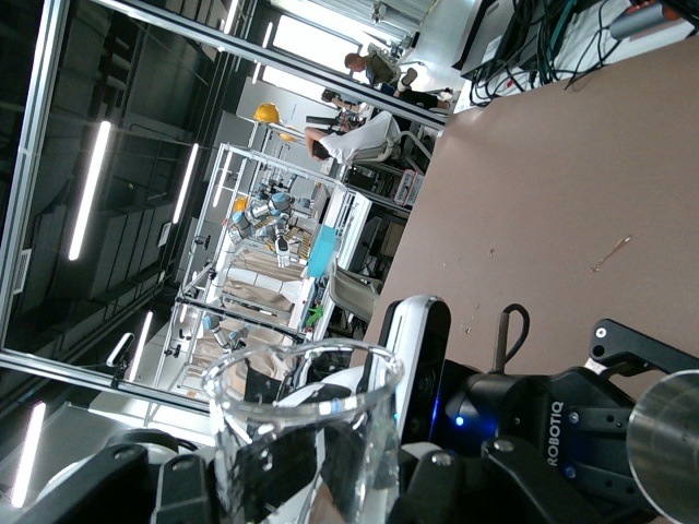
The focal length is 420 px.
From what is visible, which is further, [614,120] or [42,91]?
[42,91]

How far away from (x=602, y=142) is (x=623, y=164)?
64 mm

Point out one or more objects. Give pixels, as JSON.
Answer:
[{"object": "clear glass cup", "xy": [301, 431]}]

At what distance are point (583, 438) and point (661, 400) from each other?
8.3 centimetres

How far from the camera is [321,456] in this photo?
92mm

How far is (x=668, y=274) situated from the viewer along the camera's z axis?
409 mm

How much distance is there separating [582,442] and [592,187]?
1.407ft

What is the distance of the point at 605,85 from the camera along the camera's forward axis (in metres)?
0.595

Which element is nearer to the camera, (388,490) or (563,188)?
(388,490)

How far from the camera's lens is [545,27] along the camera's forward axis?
743 mm

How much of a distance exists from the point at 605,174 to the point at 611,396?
414 mm

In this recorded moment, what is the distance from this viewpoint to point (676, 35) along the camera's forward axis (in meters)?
0.500

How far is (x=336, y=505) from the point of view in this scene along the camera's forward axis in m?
0.090

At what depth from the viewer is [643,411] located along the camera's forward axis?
16.3 cm

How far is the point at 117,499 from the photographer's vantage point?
92 millimetres

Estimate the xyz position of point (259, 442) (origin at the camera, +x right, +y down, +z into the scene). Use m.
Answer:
(-0.020, 0.039, 0.091)

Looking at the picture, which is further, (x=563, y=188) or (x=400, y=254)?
(x=400, y=254)

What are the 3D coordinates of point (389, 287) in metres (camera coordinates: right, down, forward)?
(0.121, 0.077, 1.369)
